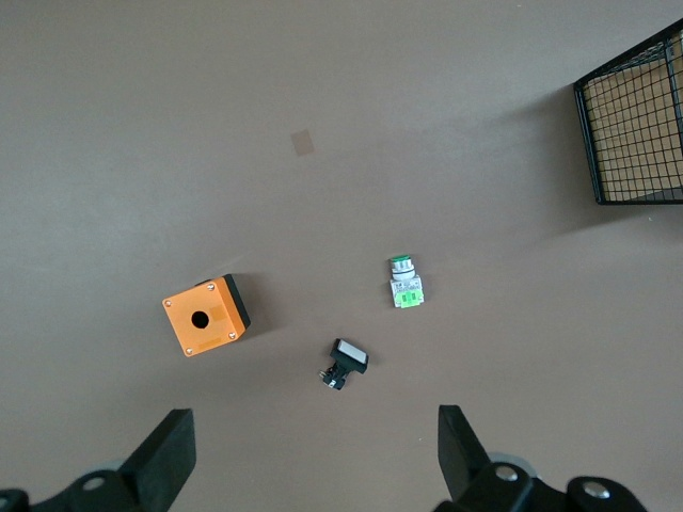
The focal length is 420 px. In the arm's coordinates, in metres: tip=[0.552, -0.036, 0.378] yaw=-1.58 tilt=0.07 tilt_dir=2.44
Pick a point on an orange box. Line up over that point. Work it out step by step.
Orange box: pixel (207, 314)
Spot straight below the gripper: (349, 266)
Gap right in the image ≈ -0.170 m
Gap up in the image ≈ -0.046 m
Image right, in the arm's axes = (cos(yaw), sin(yaw)) = (cos(-1.58), sin(-1.58)) = (-0.009, -1.000)
Image up, in the arm's axes = (-sin(yaw), cos(yaw)) = (1.000, -0.009)
Move = gap right × image right + gap up × image up = -0.170 × (-0.009, -1.000) + (-0.046) × (1.000, -0.009) = (-0.044, 0.170) m
Target = tip + move = (0.552, -0.036) + (-0.044, 0.170) = (0.508, 0.134) m
Distance to move = √((-0.044)² + 0.170²) = 0.176 m
Lined up before the move (within 0.02 m)? 0.176 ≥ 0.02, so no
